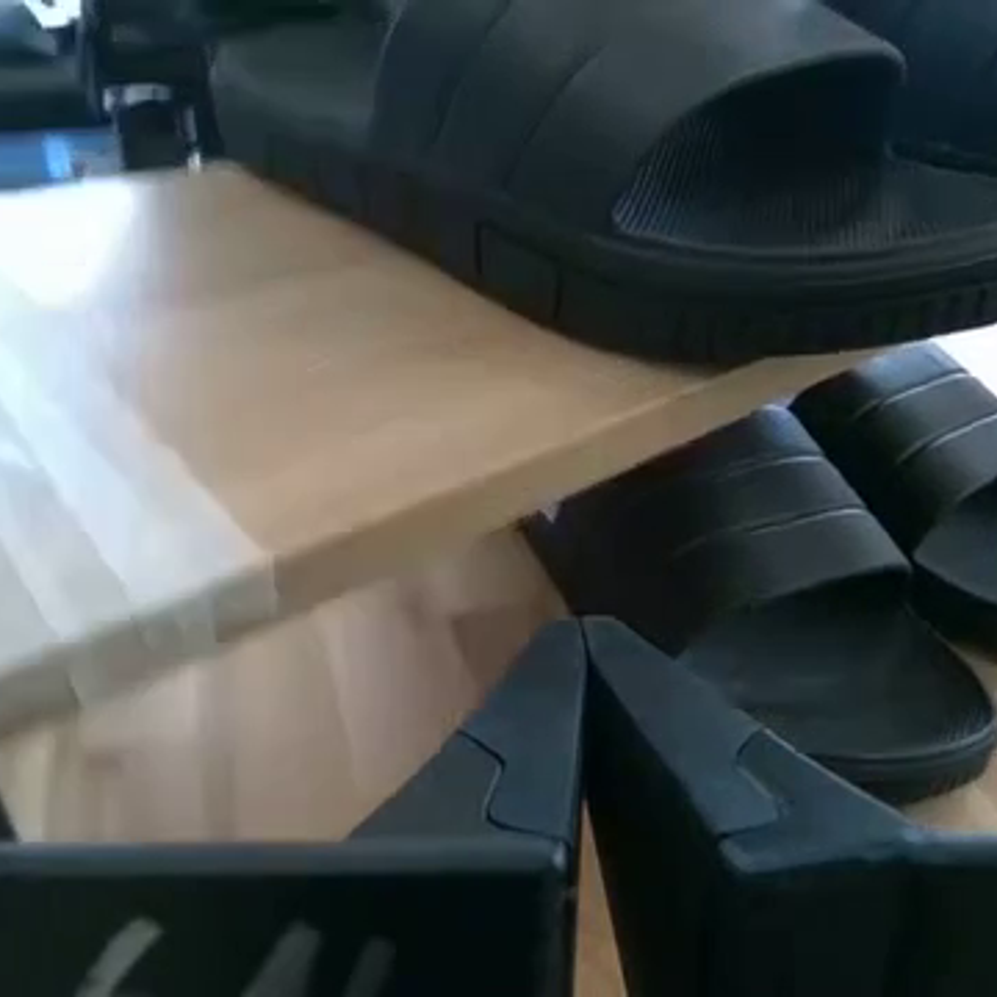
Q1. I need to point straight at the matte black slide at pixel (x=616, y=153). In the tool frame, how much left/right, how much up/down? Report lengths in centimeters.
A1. right: 1 centimeter, then up: 6 centimeters

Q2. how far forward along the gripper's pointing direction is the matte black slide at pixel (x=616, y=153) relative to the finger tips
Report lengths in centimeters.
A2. 7 centimeters

